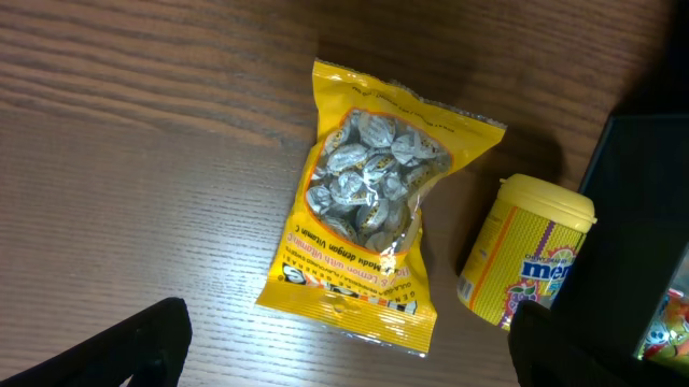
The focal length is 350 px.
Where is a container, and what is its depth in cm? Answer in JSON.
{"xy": [539, 221], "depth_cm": 20.2}
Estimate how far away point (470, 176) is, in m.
0.248
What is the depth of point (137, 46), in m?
0.209
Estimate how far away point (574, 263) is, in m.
0.249
